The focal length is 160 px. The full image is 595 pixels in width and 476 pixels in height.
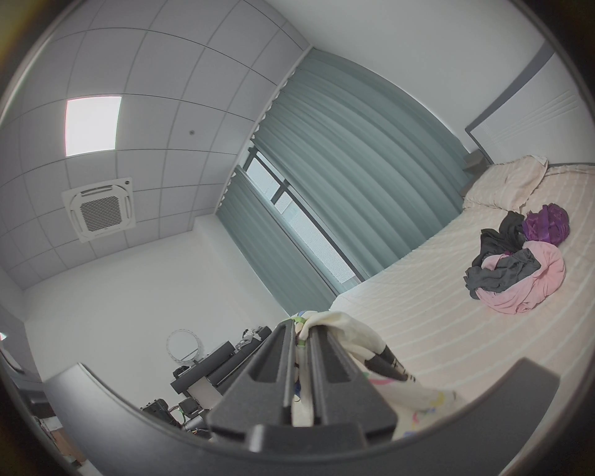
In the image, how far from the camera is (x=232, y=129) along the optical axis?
1.897 meters

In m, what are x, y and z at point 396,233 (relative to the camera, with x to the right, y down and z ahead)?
(1.045, -0.049, 1.516)

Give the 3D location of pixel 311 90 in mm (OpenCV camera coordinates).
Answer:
(184, -1834, 1549)

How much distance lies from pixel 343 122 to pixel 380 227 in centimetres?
123.4

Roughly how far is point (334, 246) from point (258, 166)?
67.85 inches

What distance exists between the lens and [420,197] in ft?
4.279

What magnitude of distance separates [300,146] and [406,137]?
121.2cm

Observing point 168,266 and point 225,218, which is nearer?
point 168,266

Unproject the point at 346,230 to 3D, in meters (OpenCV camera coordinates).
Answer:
(0.579, -0.091, 1.817)

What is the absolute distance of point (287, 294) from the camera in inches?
103.09

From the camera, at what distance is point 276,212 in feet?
7.611

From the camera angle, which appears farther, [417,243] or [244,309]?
[244,309]

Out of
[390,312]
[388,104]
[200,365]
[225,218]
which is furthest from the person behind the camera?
[225,218]

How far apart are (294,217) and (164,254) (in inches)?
96.56

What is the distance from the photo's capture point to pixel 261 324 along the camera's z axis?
2486mm

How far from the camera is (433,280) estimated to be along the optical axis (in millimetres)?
678

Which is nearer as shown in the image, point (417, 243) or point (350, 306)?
point (350, 306)

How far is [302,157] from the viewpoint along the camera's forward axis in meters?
1.863

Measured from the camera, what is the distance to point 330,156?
5.519 feet

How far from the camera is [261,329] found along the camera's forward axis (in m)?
2.377

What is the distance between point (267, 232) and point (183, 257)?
5.518 ft

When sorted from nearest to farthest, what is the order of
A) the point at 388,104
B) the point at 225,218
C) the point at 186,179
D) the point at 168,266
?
the point at 388,104
the point at 186,179
the point at 168,266
the point at 225,218

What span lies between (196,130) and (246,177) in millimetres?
1073
